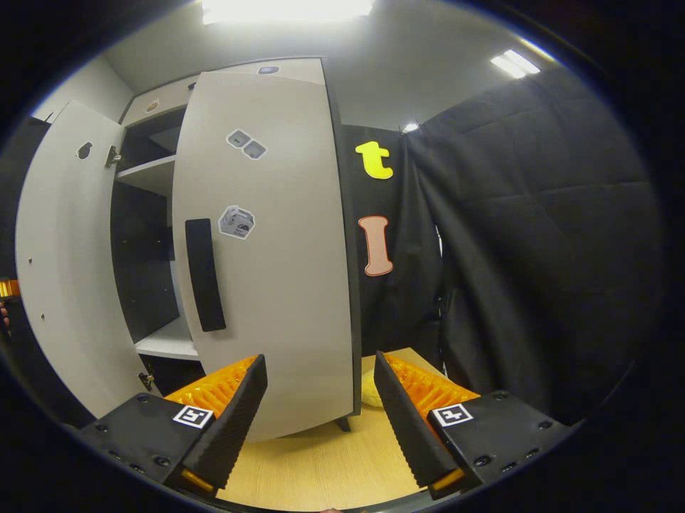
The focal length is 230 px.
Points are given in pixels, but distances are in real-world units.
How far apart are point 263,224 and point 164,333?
1.502 ft

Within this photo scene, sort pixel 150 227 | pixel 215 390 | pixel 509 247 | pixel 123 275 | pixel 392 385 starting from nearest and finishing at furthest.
1. pixel 215 390
2. pixel 392 385
3. pixel 123 275
4. pixel 150 227
5. pixel 509 247

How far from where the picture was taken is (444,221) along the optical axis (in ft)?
3.384

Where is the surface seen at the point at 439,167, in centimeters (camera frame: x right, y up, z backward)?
(50.4, 51.5, -101.0)

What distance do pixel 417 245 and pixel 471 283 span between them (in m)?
0.365

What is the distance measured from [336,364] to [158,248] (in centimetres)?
59.6

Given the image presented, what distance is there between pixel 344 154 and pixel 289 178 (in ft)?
0.370

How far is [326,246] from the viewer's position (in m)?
0.337

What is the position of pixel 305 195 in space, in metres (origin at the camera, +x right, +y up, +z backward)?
(-0.053, 0.101, -0.316)

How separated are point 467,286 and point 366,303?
1.576ft

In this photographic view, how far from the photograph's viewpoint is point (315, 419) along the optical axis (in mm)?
333

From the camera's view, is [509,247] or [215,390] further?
[509,247]

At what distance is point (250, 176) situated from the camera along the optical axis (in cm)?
27.4

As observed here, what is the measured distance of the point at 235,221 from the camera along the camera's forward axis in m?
0.266

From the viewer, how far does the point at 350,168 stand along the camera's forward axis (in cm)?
106.9

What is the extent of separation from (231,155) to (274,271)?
195 millimetres

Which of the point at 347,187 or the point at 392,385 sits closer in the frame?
the point at 392,385

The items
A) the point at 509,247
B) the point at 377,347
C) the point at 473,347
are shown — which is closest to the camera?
the point at 509,247

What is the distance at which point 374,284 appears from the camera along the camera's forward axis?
1.048 m

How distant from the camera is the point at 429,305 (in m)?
1.081

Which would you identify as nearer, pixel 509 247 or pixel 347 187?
pixel 347 187

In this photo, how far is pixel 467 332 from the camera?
0.898 metres

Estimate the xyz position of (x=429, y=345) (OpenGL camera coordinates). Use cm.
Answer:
(46.4, -52.1, -104.6)
